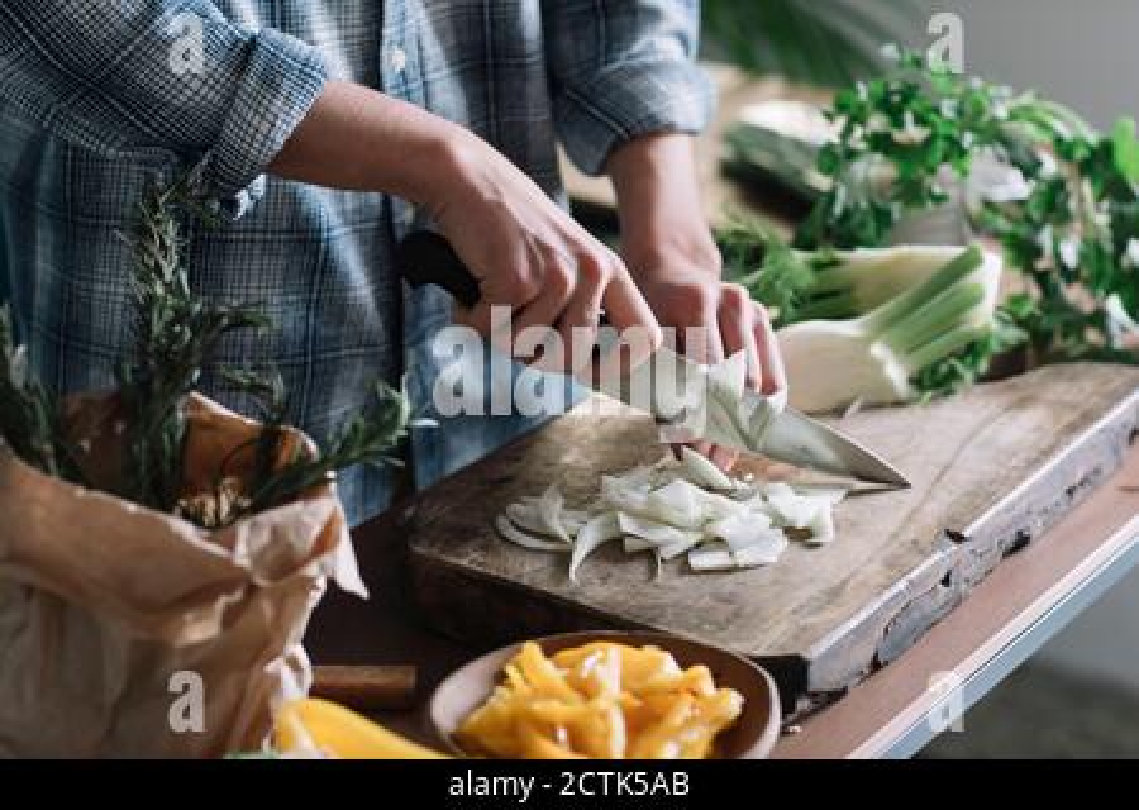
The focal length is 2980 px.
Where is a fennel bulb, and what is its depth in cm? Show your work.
Location: (892, 337)
Edge pixels: (790, 391), (998, 279)
Apparent size = sqrt((998 - 790)^2 + (391 - 279)^2) = 236 px
True size: about 15.9 cm
Distance from the camera = focal length * true size / apparent size = 2980 * 15.9 / 236 = 200.8 cm
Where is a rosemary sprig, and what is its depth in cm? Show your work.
Location: (165, 353)
Edge pixels: (153, 507), (178, 183)
Apparent size = sqrt((178 - 153)^2 + (507 - 183)^2) = 325 px
True size: about 16.1 cm
Distance from the camera = focal length * true size / apparent size = 2980 * 16.1 / 325 = 147.6 cm
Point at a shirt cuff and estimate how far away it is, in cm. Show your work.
Location: (259, 120)
Edge pixels: (213, 208), (299, 41)
Apparent size = sqrt((299 - 213)^2 + (208 - 41)^2) = 188 px
True size: about 10.8 cm
Distance from the camera = focal length * true size / apparent size = 2980 * 10.8 / 188 = 171.2 cm
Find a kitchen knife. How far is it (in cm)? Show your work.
Location: (674, 368)
Edge pixels: (401, 251), (907, 484)
Apparent size = sqrt((907 - 401)^2 + (484 - 251)^2) = 557 px
True size: about 34.0 cm
Distance from the camera = focal length * true size / apparent size = 2980 * 34.0 / 557 = 181.9 cm
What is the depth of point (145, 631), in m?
1.423
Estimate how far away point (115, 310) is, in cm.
189.7
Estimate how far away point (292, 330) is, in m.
1.919
